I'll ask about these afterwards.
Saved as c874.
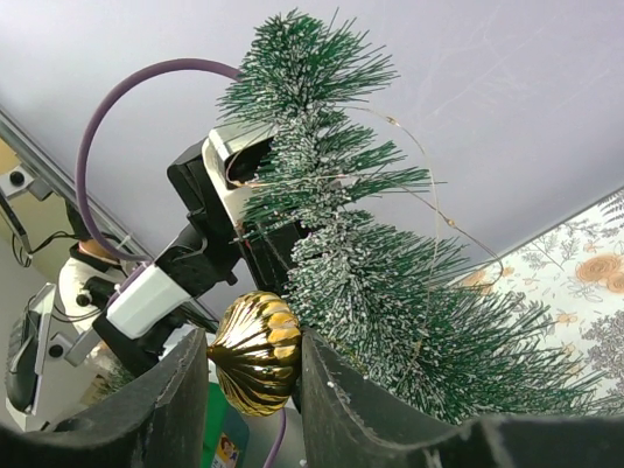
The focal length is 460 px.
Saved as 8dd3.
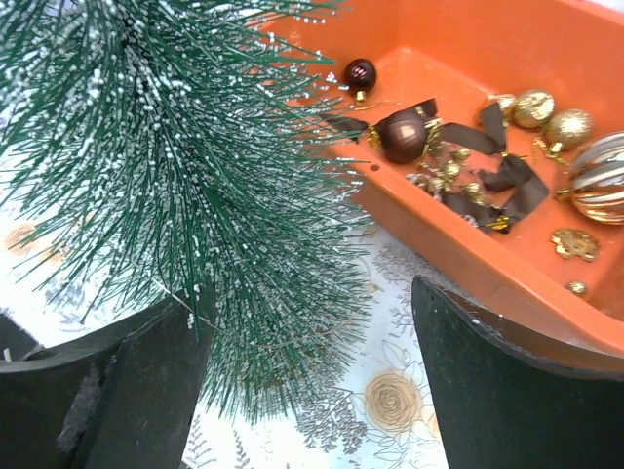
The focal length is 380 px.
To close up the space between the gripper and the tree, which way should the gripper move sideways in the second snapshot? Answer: Left
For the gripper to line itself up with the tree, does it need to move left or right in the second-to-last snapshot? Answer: Right
